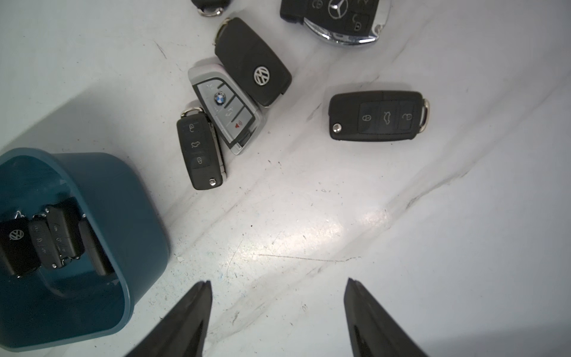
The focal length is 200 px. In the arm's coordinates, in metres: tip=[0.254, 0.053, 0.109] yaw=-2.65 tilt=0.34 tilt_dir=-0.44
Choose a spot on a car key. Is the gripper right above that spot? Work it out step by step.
Car key: pixel (377, 115)
Going straight down, the gripper lands at: (301, 216)
Gap right in the image ≈ 0.054 m
Gap up in the image ≈ 0.082 m
Image right, in the arm's axes = (cos(yaw), sin(yaw)) = (cos(-2.65), sin(-2.65)) = (-0.882, -0.472)
Image up, in the arm's axes = (-sin(yaw), cos(yaw)) = (0.472, -0.882)
Move = gap right * image right + gap up * image up = 0.054 * (-0.882, -0.472) + 0.082 * (0.472, -0.882) = (-0.009, -0.098) m
New position = tip + move = (0.254, 0.053) + (-0.009, -0.098) = (0.245, -0.045) m
Distance to move = sqrt((-0.009)^2 + (-0.098)^2) = 0.098 m
Lined up (within 0.02 m)? 0.098 >= 0.02, so no
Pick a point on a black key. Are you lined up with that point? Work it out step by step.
Black key: pixel (197, 133)
Going straight down, the gripper lands at: (301, 216)
Gap right in the image ≈ -0.089 m
Gap up in the image ≈ 0.070 m
Image right, in the arm's axes = (cos(yaw), sin(yaw)) = (cos(-2.65), sin(-2.65)) = (-0.882, -0.472)
Image up, in the arm's axes = (-sin(yaw), cos(yaw)) = (0.472, -0.882)
Move = gap right * image right + gap up * image up = -0.089 * (-0.882, -0.472) + 0.070 * (0.472, -0.882) = (0.112, -0.020) m
New position = tip + move = (0.254, 0.053) + (0.112, -0.020) = (0.366, 0.033) m
Distance to move = sqrt(0.112^2 + (-0.020)^2) = 0.114 m
Lined up (within 0.02 m)? 0.114 >= 0.02, so no
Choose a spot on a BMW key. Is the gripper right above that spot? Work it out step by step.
BMW key: pixel (235, 113)
Going straight down, the gripper lands at: (301, 216)
Gap right in the image ≈ -0.054 m
Gap up in the image ≈ 0.085 m
Image right, in the arm's axes = (cos(yaw), sin(yaw)) = (cos(-2.65), sin(-2.65)) = (-0.882, -0.472)
Image up, in the arm's axes = (-sin(yaw), cos(yaw)) = (0.472, -0.882)
Move = gap right * image right + gap up * image up = -0.054 * (-0.882, -0.472) + 0.085 * (0.472, -0.882) = (0.088, -0.049) m
New position = tip + move = (0.254, 0.053) + (0.088, -0.049) = (0.342, 0.004) m
Distance to move = sqrt(0.088^2 + (-0.049)^2) = 0.101 m
Lined up (within 0.02 m)? 0.101 >= 0.02, so no
